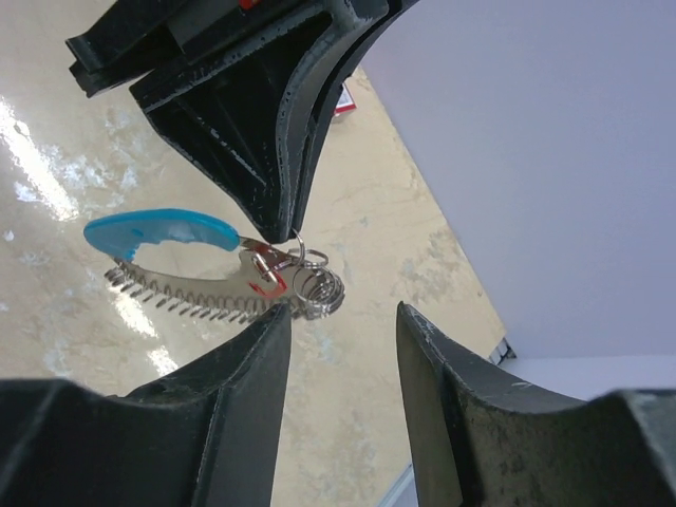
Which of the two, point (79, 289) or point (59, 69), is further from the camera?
point (59, 69)

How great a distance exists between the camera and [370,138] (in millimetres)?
724

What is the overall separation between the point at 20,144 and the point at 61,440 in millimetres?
528

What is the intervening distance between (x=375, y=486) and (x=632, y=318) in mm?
470

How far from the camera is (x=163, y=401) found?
0.203 feet

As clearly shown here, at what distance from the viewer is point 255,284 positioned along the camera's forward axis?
0.700 ft

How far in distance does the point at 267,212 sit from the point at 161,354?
35.4 cm

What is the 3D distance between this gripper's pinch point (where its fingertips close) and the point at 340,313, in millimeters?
466

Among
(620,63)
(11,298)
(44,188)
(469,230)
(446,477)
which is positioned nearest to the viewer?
(446,477)

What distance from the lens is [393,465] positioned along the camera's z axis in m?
0.606

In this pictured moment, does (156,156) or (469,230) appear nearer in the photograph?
(156,156)

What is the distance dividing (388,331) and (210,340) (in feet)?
0.909

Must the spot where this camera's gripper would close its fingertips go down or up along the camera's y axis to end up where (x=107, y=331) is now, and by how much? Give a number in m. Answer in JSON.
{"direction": "down", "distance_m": 0.058}

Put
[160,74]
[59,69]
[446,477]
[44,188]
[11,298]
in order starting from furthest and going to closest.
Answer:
[59,69] → [44,188] → [11,298] → [160,74] → [446,477]

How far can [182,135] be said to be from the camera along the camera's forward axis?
165mm

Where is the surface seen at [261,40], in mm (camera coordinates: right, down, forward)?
(-25, -63, 119)

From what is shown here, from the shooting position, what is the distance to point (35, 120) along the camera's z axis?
0.445 meters

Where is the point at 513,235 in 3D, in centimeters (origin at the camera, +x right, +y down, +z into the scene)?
(28.8, -4.3, 71.3)

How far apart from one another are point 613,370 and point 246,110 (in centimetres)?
72.9

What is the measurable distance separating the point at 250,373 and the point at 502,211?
0.693 m

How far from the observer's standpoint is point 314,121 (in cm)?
15.8

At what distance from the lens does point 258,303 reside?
0.218 m

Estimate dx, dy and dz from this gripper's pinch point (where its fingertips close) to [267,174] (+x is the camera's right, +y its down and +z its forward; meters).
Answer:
(-0.031, -0.053, 0.021)

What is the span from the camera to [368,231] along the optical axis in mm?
676

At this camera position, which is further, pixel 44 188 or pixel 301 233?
pixel 301 233

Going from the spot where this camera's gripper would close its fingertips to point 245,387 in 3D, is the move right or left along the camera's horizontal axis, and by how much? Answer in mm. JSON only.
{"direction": "left", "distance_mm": 19}

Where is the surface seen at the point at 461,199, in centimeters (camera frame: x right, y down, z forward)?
(20.7, -11.0, 75.0)
